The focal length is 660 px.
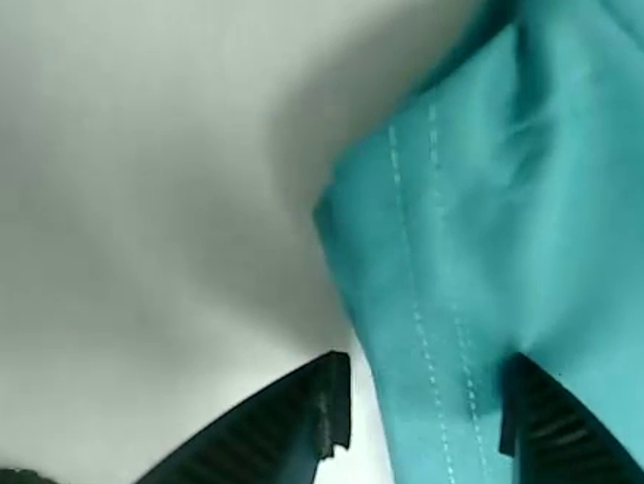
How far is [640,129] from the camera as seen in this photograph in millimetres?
112

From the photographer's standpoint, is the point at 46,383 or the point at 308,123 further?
the point at 46,383

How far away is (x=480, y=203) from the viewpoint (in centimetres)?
11.3

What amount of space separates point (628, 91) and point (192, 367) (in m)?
0.09

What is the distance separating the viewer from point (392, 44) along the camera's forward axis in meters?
0.10

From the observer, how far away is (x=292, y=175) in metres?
0.11

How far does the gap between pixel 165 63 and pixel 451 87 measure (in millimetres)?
46

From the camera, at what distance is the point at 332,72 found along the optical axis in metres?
0.11

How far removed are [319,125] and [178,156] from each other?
0.96 inches

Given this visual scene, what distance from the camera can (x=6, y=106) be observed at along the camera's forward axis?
0.12 meters

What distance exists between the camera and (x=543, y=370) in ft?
0.41

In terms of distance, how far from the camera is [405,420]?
0.422 feet

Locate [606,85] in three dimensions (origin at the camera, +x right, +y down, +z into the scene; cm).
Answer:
(4.7, -2.6, 10.9)

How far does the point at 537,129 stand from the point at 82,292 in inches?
3.39

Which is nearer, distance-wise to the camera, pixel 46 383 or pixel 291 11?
pixel 291 11

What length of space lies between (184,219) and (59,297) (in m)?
0.03

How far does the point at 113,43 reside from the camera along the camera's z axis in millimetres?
110

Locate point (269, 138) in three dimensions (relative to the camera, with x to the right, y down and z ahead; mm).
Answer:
(-9, -17, 112)

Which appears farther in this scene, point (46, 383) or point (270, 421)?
point (46, 383)

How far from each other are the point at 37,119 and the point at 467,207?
0.07 m

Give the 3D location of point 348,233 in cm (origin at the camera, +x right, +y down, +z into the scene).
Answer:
(0.5, -0.1, 11.6)
